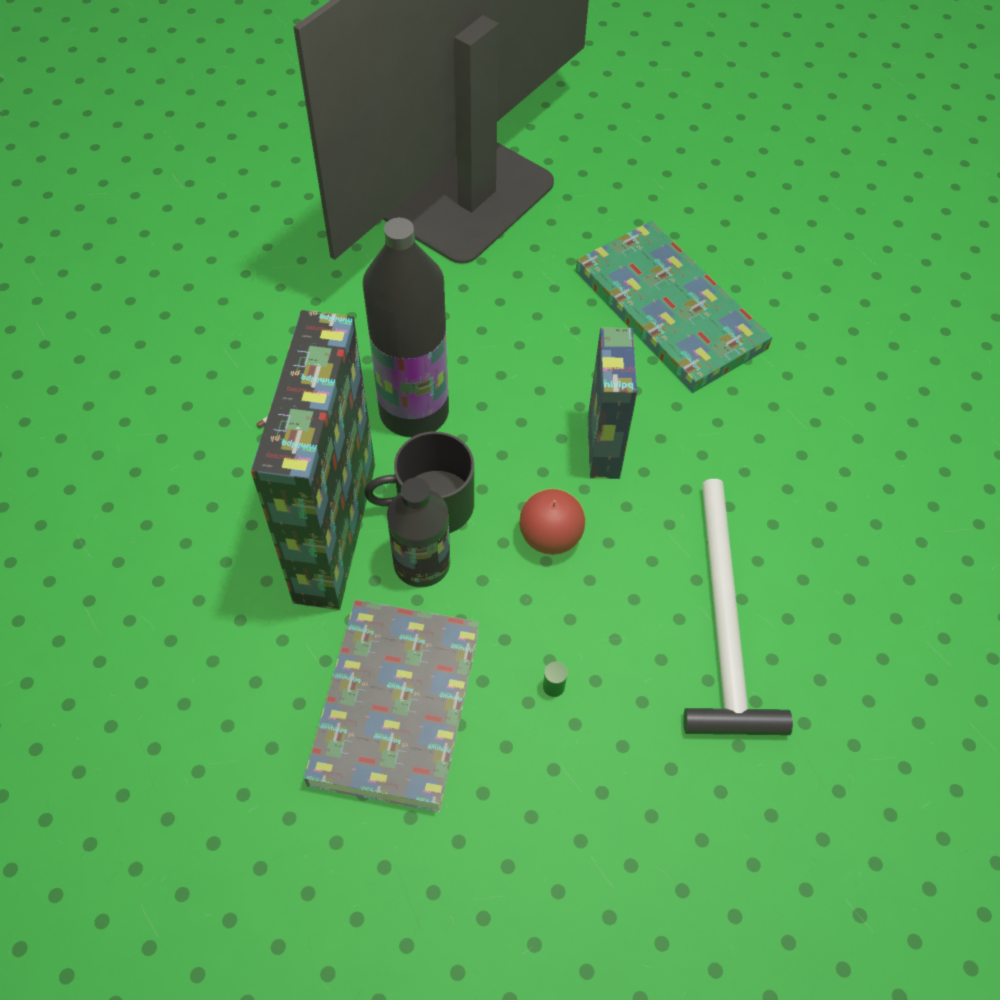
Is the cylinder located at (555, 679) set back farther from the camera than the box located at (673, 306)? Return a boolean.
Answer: False
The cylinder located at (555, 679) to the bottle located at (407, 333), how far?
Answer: I get 0.40 m.
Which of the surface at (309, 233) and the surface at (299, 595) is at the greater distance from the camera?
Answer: The surface at (309, 233) is more distant.
